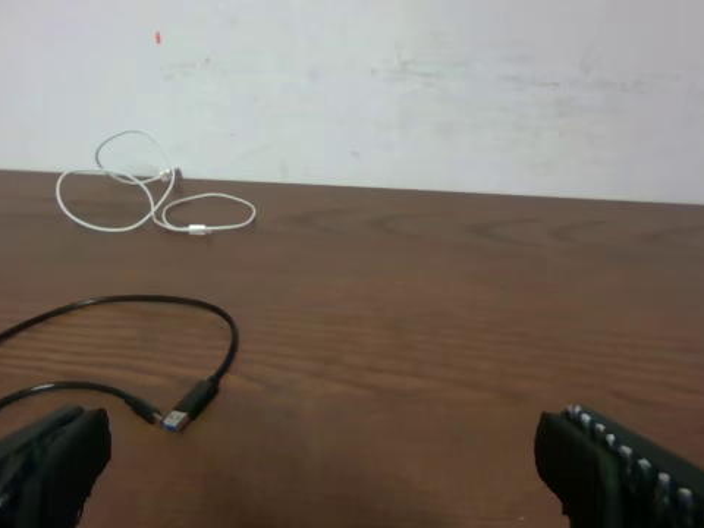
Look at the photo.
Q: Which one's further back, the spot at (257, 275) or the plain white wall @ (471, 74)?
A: That would be the plain white wall @ (471, 74).
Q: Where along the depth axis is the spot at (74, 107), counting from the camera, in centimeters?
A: Close to 55.7 centimeters.
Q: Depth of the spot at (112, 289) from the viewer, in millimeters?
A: 400 millimeters.
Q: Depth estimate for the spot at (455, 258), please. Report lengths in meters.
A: 0.481 meters from the camera.
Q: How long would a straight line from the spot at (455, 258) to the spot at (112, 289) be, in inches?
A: Looks like 12.6 inches.
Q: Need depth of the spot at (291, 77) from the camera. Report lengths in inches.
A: 21.5 inches.
